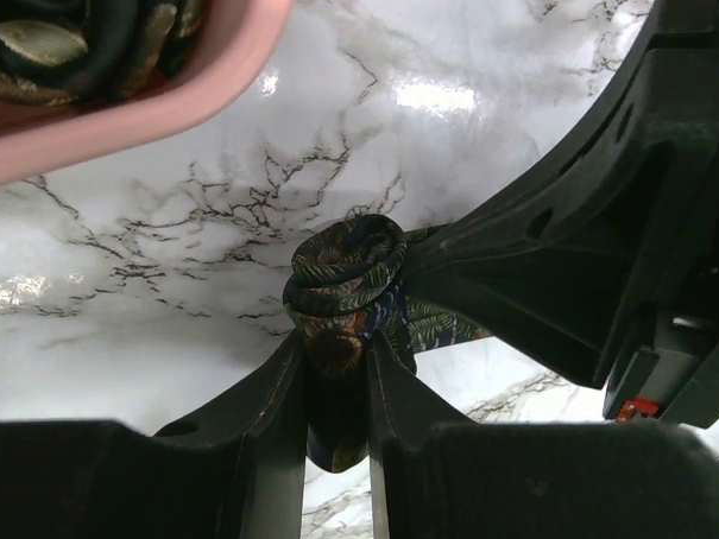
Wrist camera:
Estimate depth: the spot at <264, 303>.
~6.8 inches
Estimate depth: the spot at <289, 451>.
~3.5 inches
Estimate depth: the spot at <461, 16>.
~6.8 inches
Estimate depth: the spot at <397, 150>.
~7.0 inches
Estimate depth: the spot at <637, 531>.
~1.1 inches
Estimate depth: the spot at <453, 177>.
~7.6 inches
